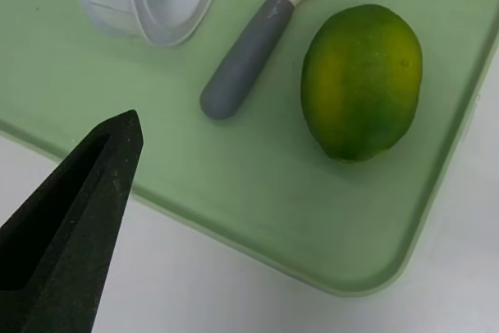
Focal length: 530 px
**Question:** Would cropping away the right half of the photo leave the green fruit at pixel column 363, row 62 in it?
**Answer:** no

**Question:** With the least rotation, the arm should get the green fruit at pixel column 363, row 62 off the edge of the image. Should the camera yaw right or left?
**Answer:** left

